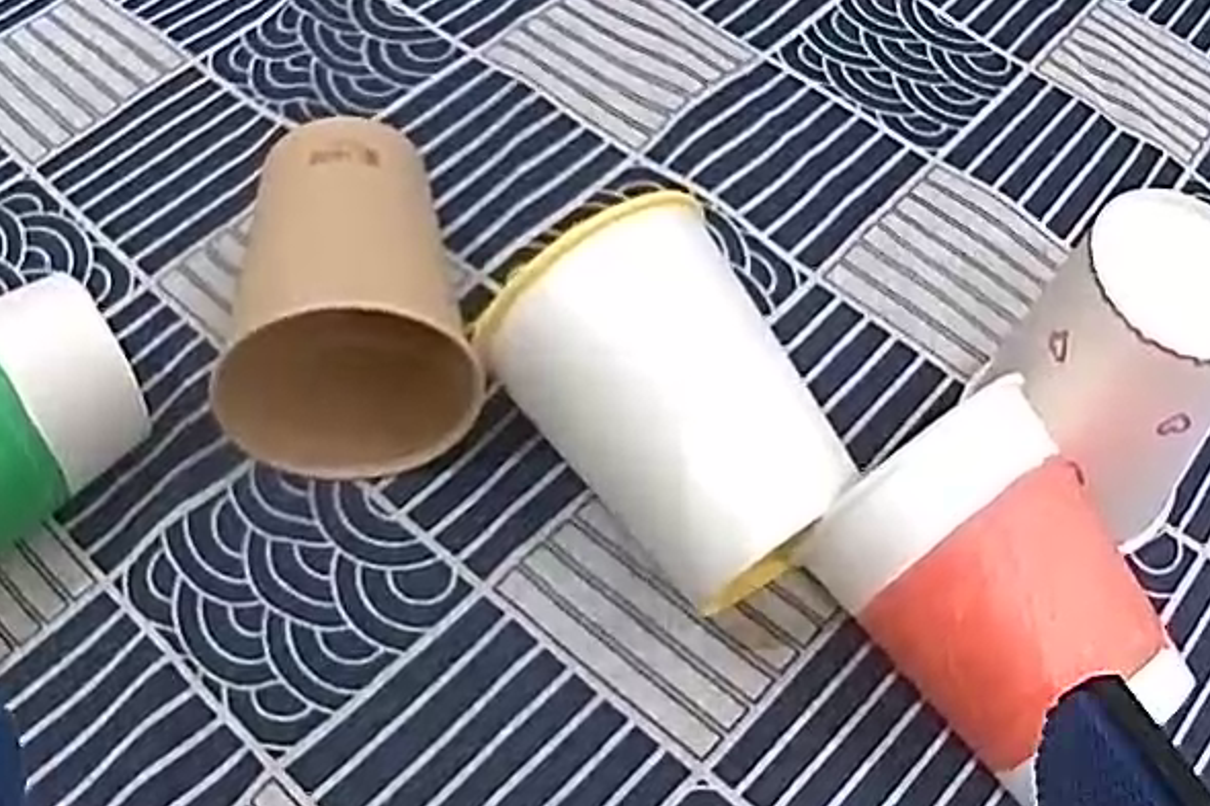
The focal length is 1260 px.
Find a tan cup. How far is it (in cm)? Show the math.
Pixel: (351, 370)
Endpoints: (328, 476), (406, 138)
Span in the image = √((406 − 328)² + (476 − 138)²) = 347 px
Physical span ≈ 9.7 cm
Distance = focal length × physical span ÷ span in the image = 1260 × 9.7 ÷ 347 = 35.2 cm
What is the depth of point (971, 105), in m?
0.438
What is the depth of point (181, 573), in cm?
32.7
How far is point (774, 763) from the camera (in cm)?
29.8
